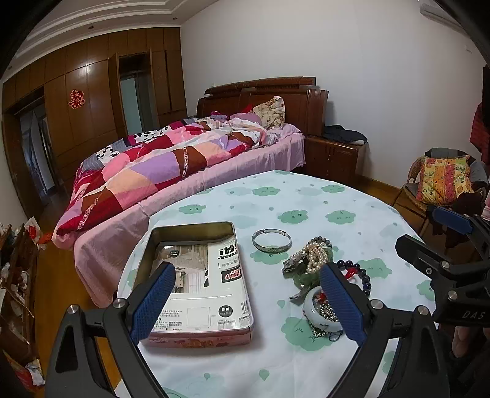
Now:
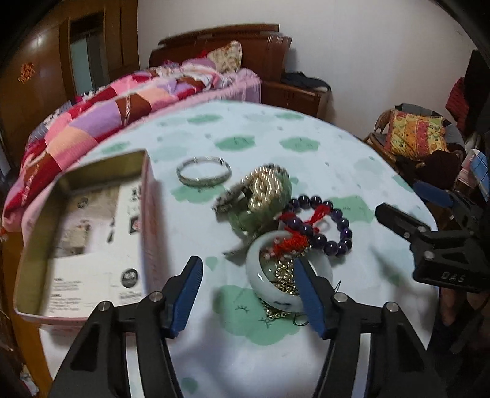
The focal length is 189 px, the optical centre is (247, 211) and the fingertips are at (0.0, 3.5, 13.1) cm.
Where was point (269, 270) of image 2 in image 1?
[317, 308]
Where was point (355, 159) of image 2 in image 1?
[381, 227]
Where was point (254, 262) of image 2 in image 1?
[309, 303]
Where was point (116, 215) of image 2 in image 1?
[208, 267]
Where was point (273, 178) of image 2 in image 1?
[322, 251]
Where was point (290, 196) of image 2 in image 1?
[332, 261]
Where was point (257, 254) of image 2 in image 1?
[311, 298]
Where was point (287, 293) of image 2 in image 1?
[327, 320]
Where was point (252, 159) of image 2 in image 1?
[305, 231]
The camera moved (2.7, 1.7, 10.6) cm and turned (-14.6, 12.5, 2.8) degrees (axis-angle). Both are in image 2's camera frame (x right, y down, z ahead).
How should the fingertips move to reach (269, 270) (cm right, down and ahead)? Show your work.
In image 1: (317, 308)
Lens distortion: too large to triangulate
Estimated depth ≈ 14.5 cm
Right of the camera ≈ 1.8 cm
Down from the camera ≈ 4.7 cm
Offset = (right, down, depth) − fingertips = (1.8, 4.7, 14.5) − (0.0, 3.5, 13.1) = (1.8, 1.2, 1.4) cm
Between the fingers? maybe
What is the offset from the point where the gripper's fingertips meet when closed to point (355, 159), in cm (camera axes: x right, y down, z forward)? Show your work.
In image 1: (381, 227)
Lens distortion: too large to triangulate
Estimated depth ≈ 26.9 cm
Right of the camera ≈ 18.0 cm
Down from the camera ≈ -8.6 cm
Offset = (right, down, depth) − fingertips = (18.0, -8.6, 26.9) − (0.0, 3.5, 13.1) = (18.0, -12.1, 13.8) cm
Between the fingers? no
